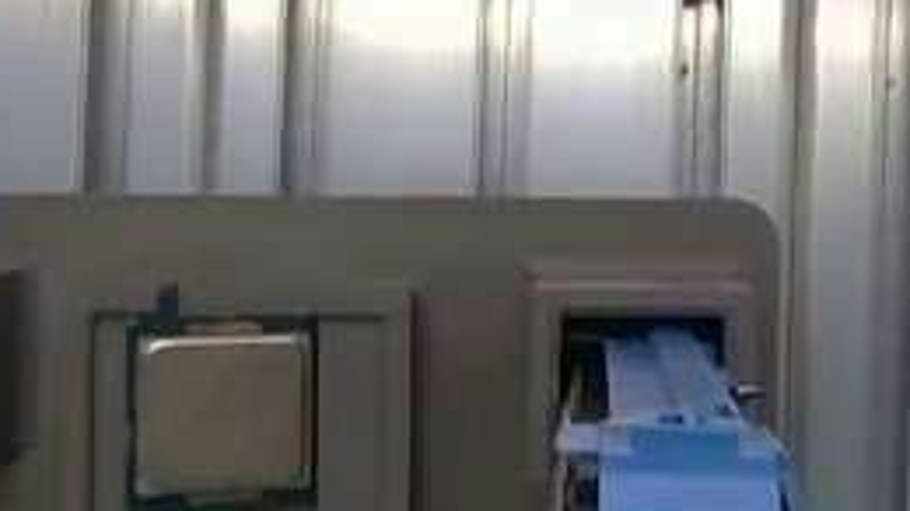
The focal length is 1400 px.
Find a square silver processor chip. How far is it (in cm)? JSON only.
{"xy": [218, 390], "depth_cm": 26.1}
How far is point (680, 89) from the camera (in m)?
0.286
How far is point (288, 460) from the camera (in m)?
0.264
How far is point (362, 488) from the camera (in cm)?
26.4
